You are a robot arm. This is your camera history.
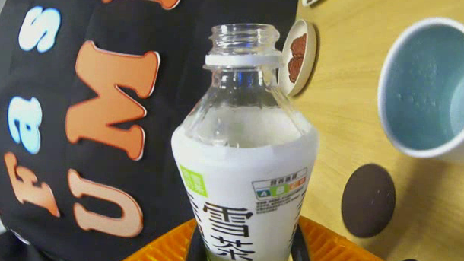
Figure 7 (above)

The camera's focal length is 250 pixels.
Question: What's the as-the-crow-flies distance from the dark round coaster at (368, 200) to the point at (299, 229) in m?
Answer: ~0.108 m

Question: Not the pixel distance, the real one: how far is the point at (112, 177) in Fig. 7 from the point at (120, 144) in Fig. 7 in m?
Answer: ~0.128 m

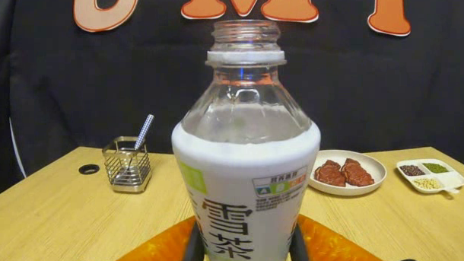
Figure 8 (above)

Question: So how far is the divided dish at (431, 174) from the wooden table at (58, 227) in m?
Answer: ~0.659 m

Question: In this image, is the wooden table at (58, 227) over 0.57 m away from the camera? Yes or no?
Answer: no

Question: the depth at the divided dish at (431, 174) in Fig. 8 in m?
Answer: ~0.367 m

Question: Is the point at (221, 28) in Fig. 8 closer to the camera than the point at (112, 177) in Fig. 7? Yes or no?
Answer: yes

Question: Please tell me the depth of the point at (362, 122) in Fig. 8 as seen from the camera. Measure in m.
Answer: ~0.591 m

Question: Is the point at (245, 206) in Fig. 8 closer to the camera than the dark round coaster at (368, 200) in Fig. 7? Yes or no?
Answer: yes

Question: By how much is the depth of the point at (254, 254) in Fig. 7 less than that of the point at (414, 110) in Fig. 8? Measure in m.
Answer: 0.479 m

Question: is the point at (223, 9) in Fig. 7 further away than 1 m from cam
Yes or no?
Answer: no

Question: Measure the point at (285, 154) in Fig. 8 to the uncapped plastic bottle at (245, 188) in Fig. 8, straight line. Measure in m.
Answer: ~0.018 m

